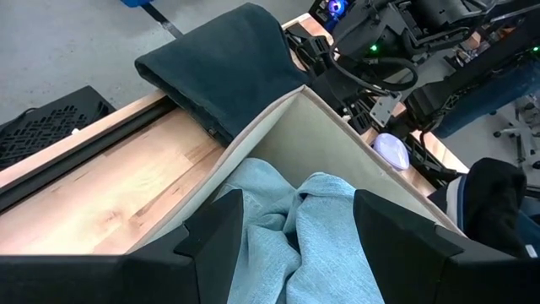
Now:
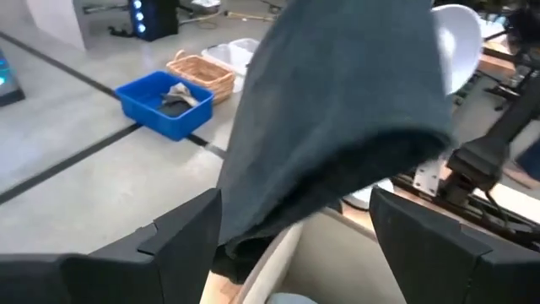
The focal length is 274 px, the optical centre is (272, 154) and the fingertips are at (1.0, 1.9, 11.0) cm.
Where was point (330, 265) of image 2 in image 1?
[298, 145]
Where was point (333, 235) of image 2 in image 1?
[311, 121]
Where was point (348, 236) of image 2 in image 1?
[324, 124]
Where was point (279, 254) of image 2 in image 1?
[261, 129]
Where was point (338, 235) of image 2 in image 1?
[315, 122]
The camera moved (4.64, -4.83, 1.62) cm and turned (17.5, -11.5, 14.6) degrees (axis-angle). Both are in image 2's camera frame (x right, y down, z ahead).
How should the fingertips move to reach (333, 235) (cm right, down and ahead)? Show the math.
Same point in image 1: (311, 121)
Lens distortion: small
Corrected for the turn = (311, 121) rotated by (-17.5, 11.5, -14.6) degrees = (370, 189)
Disparity in y = 189 - 235 = -46 px
Pixels from centre = 189 - 154 = 35 px
Depth = (focal length * move down - pixels from centre * move ahead) / disparity = (274 * (-4.83) - 35 * 1.62) / (-46) = (-1323.42 - 56.7) / (-46) = -1380.12 / (-46) = 30.0 cm
Right of the camera = (x - centre x) * depth / focal length = (333 - 272) * 30.0 / 274 = 6.7 cm
Down from the camera = (y - centre y) * depth / focal length = (235 - 154) * 30.0 / 274 = 8.9 cm
Offset = (right, down, depth) - fingertips = (6.7, 8.9, 30.0) - (1.0, 1.9, 11.0) = (5.7, 7.0, 19.0) cm
Between the fingers? no
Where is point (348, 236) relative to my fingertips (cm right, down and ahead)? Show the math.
Same point in image 1: (324, 124)
Lens distortion: small
Corrected for the turn = (324, 124) rotated by (-17.5, 11.5, -14.6) degrees = (385, 188)
Disparity in y = 188 - 236 = -48 px
Pixels from centre = 188 - 154 = 34 px
Depth = (focal length * move down - pixels from centre * move ahead) / disparity = (274 * (-4.83) - 34 * 1.62) / (-48) = (-1323.42 - 55.08) / (-48) = -1378.5 / (-48) = 28.7 cm
Right of the camera = (x - centre x) * depth / focal length = (348 - 272) * 28.7 / 274 = 8.0 cm
Down from the camera = (y - centre y) * depth / focal length = (236 - 154) * 28.7 / 274 = 8.6 cm
Offset = (right, down, depth) - fingertips = (8.0, 8.6, 28.7) - (1.0, 1.9, 11.0) = (7.0, 6.7, 17.7) cm
Between the fingers? no
